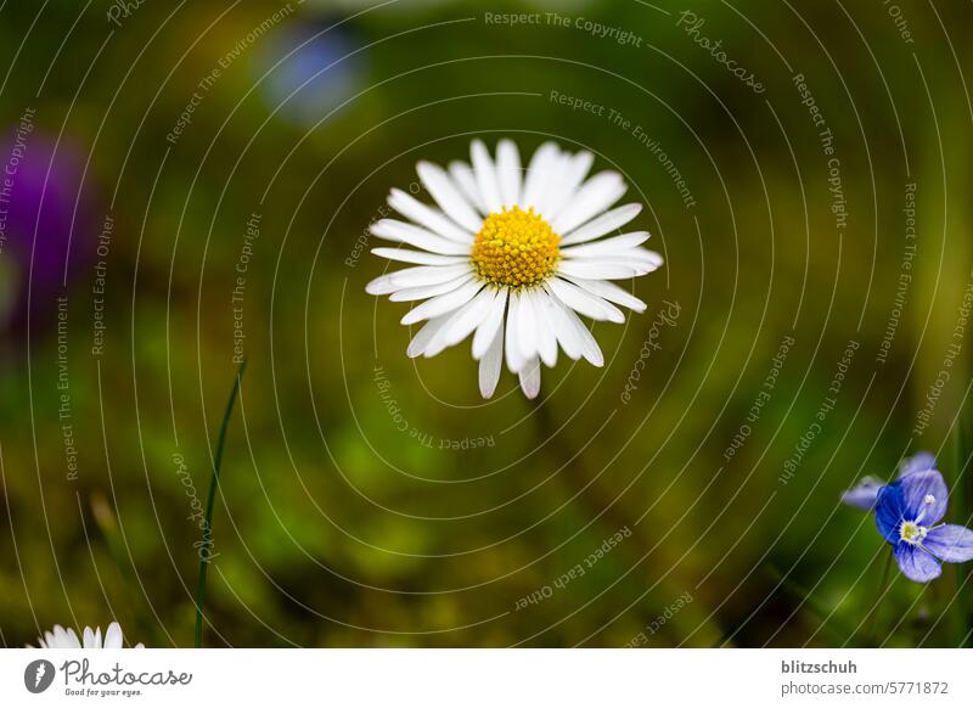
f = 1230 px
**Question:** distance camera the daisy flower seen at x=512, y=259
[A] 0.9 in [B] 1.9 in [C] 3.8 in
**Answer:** [C]

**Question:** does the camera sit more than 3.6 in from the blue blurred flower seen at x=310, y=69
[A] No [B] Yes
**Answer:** [B]

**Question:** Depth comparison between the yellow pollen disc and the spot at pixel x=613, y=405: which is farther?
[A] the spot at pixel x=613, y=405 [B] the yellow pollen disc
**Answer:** [A]

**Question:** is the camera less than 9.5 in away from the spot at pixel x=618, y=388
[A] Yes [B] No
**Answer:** [A]

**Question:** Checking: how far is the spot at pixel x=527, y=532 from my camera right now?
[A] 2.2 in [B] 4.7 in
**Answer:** [B]

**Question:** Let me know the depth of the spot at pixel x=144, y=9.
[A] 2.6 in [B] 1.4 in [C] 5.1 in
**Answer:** [C]

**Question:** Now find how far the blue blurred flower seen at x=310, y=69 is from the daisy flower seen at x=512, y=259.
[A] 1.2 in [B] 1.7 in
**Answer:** [B]

